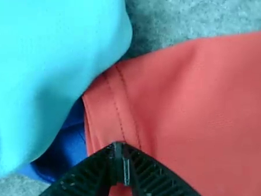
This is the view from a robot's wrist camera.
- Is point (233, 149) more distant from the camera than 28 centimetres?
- no
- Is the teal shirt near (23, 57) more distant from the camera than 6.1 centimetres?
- yes
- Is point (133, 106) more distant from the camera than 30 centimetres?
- no
